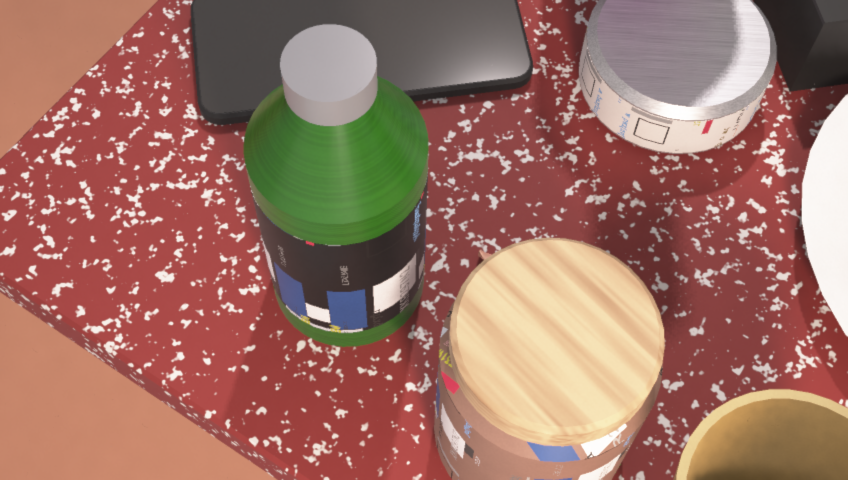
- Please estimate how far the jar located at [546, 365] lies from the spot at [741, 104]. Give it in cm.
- 19.2 cm
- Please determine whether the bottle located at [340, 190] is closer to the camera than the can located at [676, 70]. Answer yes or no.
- yes
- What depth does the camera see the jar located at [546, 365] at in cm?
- 35.9 cm
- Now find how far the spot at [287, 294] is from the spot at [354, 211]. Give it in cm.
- 8.2 cm
